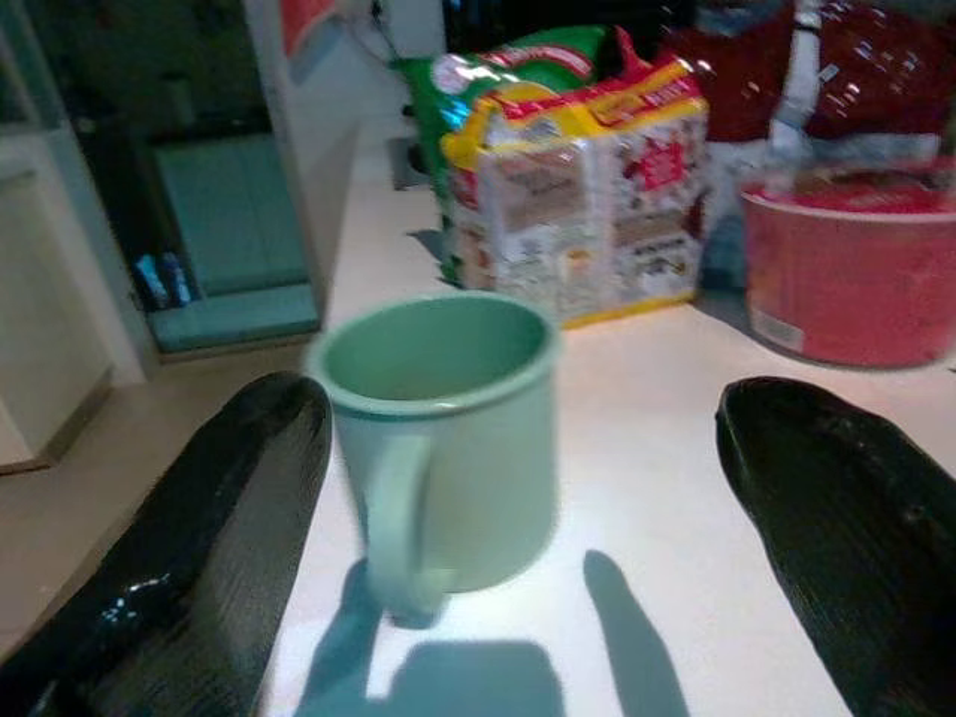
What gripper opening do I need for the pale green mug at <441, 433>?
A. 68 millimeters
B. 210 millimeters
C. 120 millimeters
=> A. 68 millimeters
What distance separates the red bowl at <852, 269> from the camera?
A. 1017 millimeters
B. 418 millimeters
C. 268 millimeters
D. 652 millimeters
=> C. 268 millimeters
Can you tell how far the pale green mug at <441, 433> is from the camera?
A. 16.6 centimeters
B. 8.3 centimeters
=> A. 16.6 centimeters
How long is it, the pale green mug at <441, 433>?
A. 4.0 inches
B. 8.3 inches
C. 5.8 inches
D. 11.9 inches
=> A. 4.0 inches
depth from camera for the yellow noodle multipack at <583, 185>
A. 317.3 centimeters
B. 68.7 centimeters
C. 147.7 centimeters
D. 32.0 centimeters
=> D. 32.0 centimeters
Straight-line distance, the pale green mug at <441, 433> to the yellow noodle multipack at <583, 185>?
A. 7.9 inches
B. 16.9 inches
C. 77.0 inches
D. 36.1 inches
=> A. 7.9 inches
